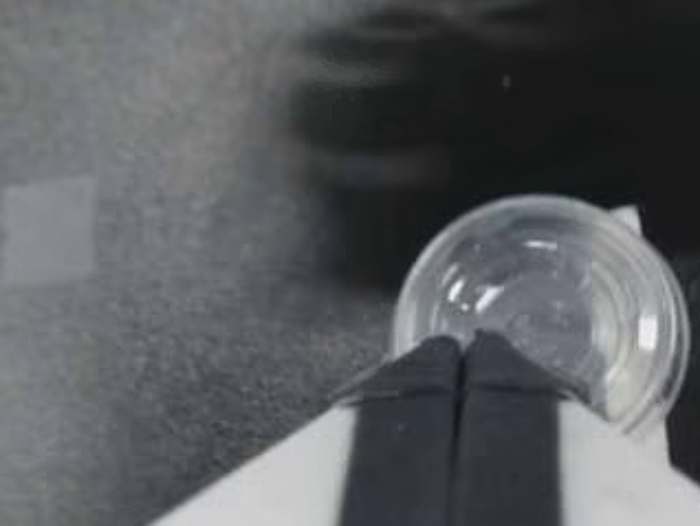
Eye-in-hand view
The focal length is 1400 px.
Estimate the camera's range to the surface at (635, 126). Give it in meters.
It's 0.264 m away.
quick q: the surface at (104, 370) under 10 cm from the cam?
No.
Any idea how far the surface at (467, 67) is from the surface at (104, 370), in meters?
Close to 0.091 m.
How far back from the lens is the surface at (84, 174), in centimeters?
The surface at (84, 174) sits about 28.5 cm away.
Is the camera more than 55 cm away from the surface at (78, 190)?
No.
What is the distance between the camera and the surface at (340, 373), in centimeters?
Maybe 25.8 cm.
